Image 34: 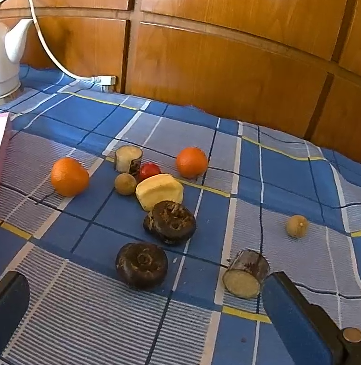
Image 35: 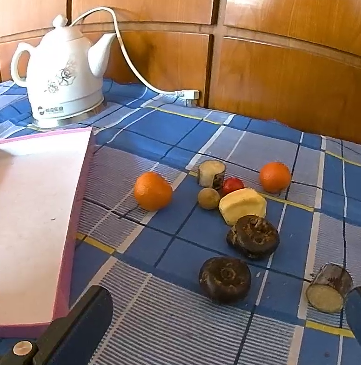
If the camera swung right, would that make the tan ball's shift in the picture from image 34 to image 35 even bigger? No
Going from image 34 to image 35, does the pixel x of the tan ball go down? No
